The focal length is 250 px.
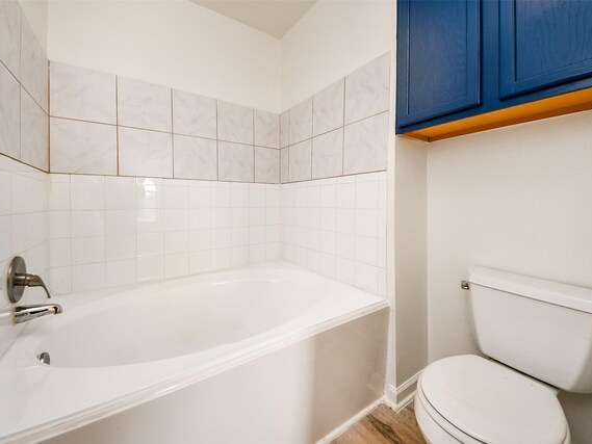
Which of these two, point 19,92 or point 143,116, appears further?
point 143,116

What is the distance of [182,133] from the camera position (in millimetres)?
1623

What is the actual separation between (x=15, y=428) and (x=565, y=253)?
1797 mm

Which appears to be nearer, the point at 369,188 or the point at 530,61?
the point at 530,61

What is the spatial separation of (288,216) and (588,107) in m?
1.61

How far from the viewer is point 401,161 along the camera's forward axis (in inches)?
51.7

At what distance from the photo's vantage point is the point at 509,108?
0.98 metres

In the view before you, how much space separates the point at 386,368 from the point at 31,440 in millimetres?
1385

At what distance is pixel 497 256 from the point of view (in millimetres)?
1220

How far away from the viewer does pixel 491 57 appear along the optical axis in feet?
3.19

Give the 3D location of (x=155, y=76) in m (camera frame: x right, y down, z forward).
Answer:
(-0.90, -0.93, 1.53)

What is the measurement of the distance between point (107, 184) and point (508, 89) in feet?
6.35

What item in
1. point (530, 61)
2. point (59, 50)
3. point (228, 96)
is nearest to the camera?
point (530, 61)

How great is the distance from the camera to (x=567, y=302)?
0.90 m

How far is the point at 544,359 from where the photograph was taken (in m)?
0.96

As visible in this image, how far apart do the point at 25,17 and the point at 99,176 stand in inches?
28.1

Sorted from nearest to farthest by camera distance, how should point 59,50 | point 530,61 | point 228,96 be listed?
point 530,61
point 59,50
point 228,96

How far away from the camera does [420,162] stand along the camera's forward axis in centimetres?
142

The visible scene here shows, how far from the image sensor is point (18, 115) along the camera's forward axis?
2.97 ft

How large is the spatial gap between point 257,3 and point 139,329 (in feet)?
7.14

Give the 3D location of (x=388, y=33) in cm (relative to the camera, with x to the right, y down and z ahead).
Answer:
(48, -98, 131)

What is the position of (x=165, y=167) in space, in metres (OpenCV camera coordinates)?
(-0.85, -0.35, 1.57)

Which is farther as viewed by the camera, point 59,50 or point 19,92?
point 59,50
